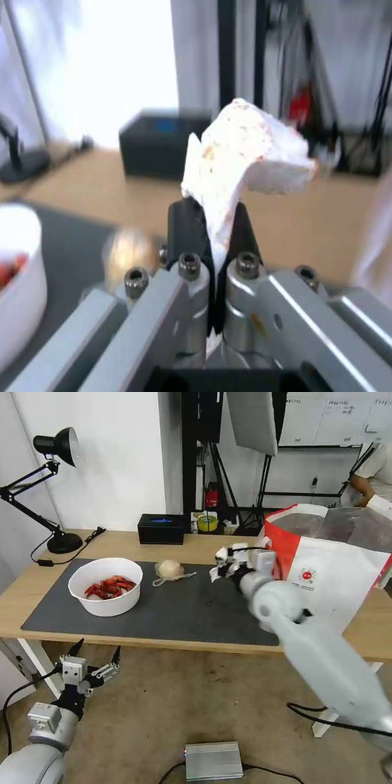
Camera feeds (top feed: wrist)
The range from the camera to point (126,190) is 65 cm.
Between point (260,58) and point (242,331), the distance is 122 cm.
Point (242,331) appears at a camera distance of 9 cm.
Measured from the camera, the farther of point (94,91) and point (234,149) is point (94,91).
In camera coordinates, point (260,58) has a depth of 118 cm.
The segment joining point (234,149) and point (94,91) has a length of 78 cm.
